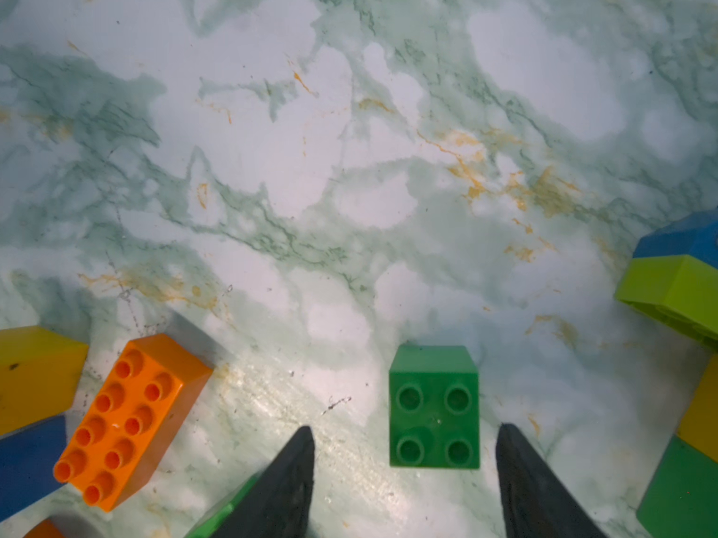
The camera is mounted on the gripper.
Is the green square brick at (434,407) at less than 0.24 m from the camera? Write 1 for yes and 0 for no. 1
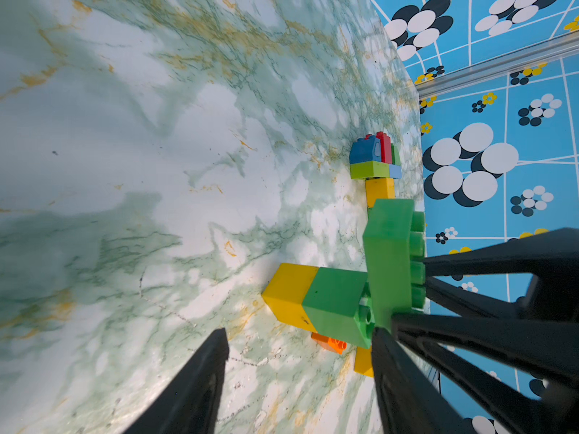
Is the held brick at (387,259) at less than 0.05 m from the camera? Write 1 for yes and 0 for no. 0
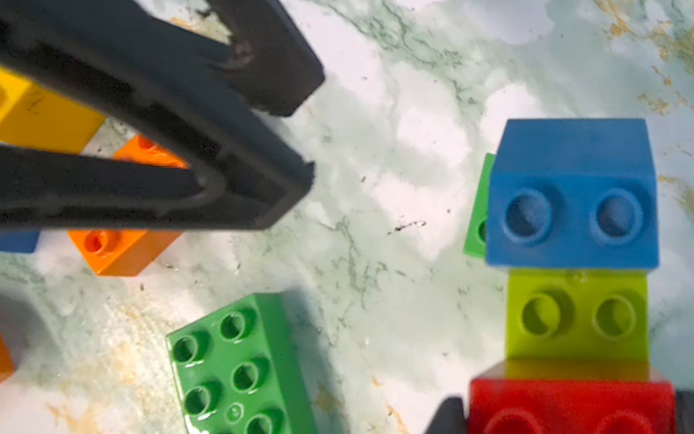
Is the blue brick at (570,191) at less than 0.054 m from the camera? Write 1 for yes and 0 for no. 0
